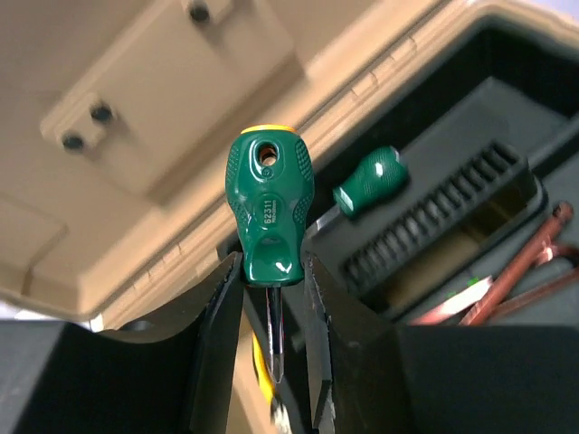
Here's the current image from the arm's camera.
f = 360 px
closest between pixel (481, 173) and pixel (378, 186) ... pixel (481, 173)
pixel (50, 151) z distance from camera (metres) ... 0.25
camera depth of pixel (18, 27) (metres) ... 0.20
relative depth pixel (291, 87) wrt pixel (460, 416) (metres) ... 0.27
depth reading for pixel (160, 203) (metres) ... 0.32
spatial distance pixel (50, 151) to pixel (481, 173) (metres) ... 0.29
